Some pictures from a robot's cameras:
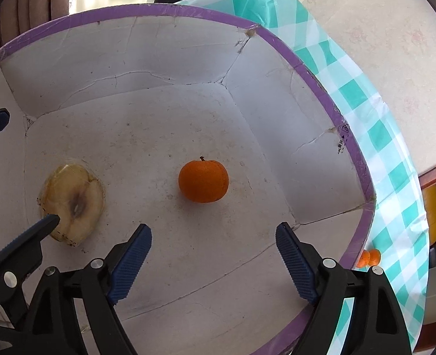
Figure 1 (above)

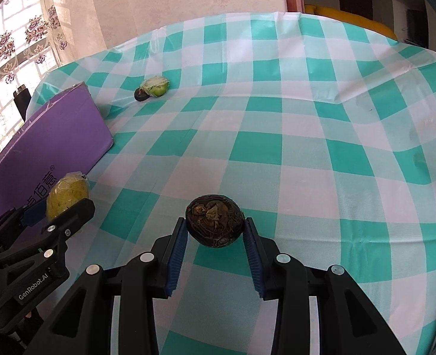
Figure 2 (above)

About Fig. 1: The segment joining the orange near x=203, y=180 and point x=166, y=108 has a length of 11.6 cm.
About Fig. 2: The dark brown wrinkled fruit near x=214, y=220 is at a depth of 10.7 cm.
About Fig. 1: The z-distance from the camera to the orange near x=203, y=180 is 15.1 cm.
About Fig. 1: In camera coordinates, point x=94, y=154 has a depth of 15.6 cm.
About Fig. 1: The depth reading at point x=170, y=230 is 16.2 cm.
